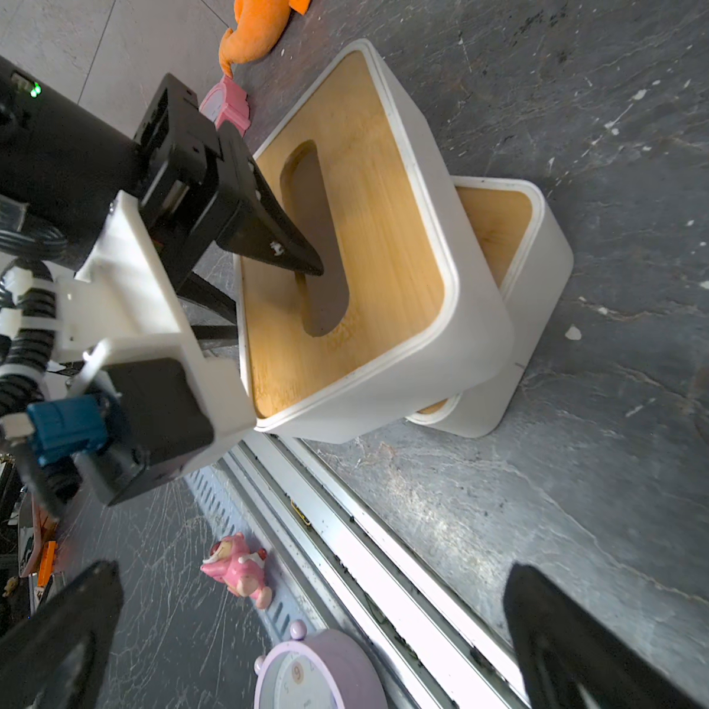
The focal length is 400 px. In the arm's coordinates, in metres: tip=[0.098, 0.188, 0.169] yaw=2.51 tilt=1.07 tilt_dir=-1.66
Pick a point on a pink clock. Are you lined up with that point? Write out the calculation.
Pink clock: at (316, 673)
Spot straight below the gripper: (535, 555)
Error right in the picture: about -0.128 m
Error up in the picture: about -0.065 m
Picture right, in the arm's axes = (cos(yaw), sin(yaw)) = (cos(2.51), sin(2.51)) = (-0.807, 0.590)
Picture up, in the arm's axes = (-sin(yaw), cos(yaw)) = (-0.590, -0.807)
Move = error right * picture right + error up * picture up = -0.128 * (-0.807, 0.590) + (-0.065) * (-0.590, -0.807) = (0.142, -0.023) m
Target = tip + move = (0.098, 0.188) + (0.142, -0.023) = (0.240, 0.165) m
Length of the move = sqrt(0.142^2 + (-0.023)^2) = 0.144 m
Lined up (within 0.02 m)? 0.144 >= 0.02, so no
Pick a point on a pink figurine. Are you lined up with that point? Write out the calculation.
Pink figurine: at (230, 565)
Spot straight below the gripper: (535, 555)
Error right in the picture: about -0.220 m
Error up in the picture: about -0.015 m
Picture right, in the arm's axes = (cos(yaw), sin(yaw)) = (cos(2.51), sin(2.51)) = (-0.807, 0.590)
Picture up, in the arm's axes = (-sin(yaw), cos(yaw)) = (-0.590, -0.807)
Move = error right * picture right + error up * picture up = -0.220 * (-0.807, 0.590) + (-0.015) * (-0.590, -0.807) = (0.186, -0.118) m
Target = tip + move = (0.098, 0.188) + (0.186, -0.118) = (0.284, 0.070) m
Length of the move = sqrt(0.186^2 + (-0.118)^2) = 0.220 m
Lined up (within 0.02 m)? 0.220 >= 0.02, so no
